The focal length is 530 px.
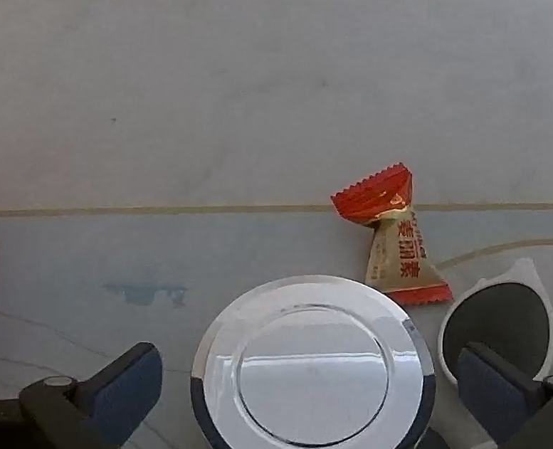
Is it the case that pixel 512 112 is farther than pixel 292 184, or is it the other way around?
pixel 512 112

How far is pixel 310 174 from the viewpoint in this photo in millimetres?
243

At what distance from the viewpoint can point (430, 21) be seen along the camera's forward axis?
1.063 ft

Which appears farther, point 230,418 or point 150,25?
point 150,25

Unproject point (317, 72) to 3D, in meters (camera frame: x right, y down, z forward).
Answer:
(0.022, -0.085, 0.291)

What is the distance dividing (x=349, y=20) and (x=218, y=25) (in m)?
0.09

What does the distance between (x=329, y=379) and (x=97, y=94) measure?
21.7 cm

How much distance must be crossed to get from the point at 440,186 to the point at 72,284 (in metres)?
0.17

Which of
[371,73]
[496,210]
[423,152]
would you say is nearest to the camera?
[496,210]

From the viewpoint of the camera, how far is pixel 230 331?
6.57 inches

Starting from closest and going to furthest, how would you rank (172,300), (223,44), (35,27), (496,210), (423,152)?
(172,300) → (496,210) → (423,152) → (223,44) → (35,27)

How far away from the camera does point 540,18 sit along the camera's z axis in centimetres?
33.2

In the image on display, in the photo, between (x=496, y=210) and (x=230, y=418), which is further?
(x=496, y=210)

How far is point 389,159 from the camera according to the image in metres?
0.25

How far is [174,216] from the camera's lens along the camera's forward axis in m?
0.23

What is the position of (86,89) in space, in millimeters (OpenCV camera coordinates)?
(-113, -79, 295)

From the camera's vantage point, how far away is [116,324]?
19.8cm

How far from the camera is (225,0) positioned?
351 millimetres

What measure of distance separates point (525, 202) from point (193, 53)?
0.679ft

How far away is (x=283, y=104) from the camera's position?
274 mm

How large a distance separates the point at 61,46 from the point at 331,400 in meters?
0.30

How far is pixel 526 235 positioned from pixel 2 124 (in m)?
0.28

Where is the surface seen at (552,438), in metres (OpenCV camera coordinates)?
(0.045, 0.035, 0.073)
